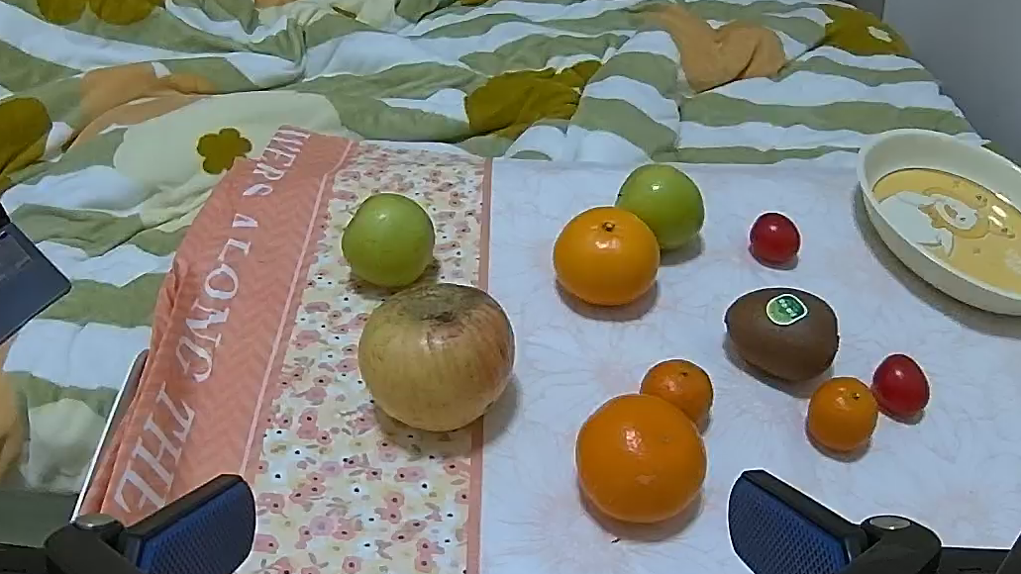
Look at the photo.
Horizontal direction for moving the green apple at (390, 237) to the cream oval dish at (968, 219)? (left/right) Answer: right
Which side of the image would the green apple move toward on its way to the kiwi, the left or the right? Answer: right
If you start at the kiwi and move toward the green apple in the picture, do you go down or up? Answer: up
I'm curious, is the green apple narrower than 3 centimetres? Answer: No.
